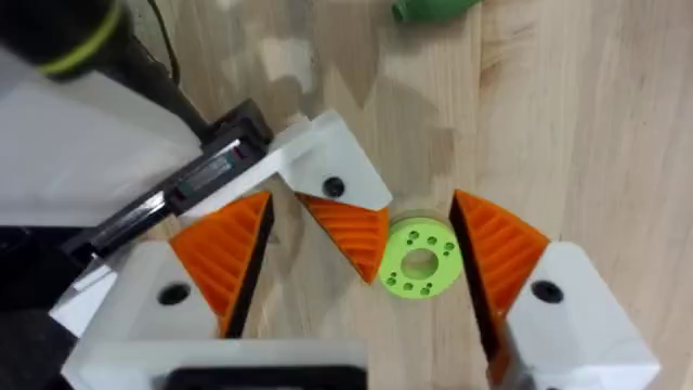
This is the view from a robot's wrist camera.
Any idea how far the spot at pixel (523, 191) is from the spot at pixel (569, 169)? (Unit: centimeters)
4.7
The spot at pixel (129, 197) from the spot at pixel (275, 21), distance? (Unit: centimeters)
21.4
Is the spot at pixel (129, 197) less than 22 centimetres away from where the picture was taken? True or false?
true
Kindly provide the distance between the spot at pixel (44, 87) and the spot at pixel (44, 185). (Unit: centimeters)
4.3
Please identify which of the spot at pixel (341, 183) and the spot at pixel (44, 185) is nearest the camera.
spot at pixel (44, 185)
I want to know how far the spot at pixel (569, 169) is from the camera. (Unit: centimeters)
38.6
